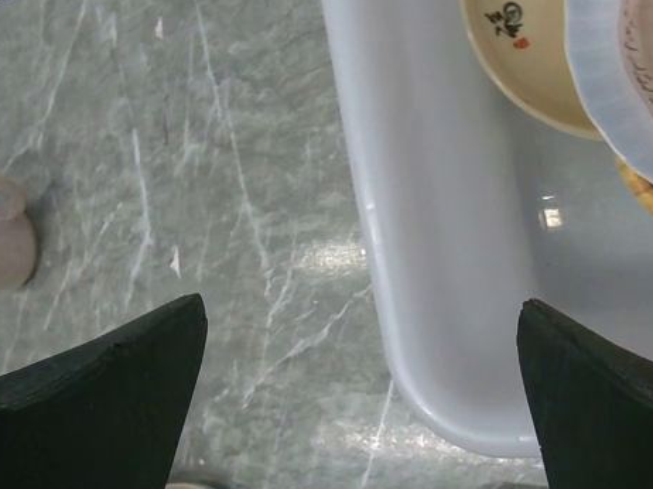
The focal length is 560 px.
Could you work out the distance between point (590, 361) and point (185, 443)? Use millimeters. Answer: 429 millimeters.
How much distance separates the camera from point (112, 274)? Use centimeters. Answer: 51.3 centimeters.
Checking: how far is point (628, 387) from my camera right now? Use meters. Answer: 0.081 meters.
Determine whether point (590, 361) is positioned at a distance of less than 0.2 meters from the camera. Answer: Yes.
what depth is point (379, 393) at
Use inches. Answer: 14.4 inches.
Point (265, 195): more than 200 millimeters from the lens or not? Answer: Yes.
